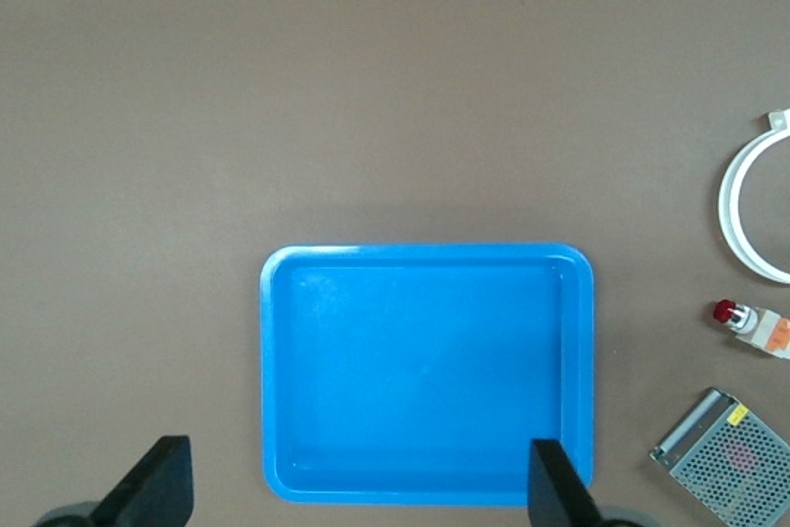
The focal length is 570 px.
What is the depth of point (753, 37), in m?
0.59
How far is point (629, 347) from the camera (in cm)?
59.6
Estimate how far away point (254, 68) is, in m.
0.60
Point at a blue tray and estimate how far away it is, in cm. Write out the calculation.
Pixel: (418, 362)
Opposite edges: (262, 374), (592, 374)
Apparent span = 592 − 262 = 330 px
True span ≈ 33.4 cm
Depth = focal length × true span / apparent span = 570 × 33.4 / 330 = 57.7 cm
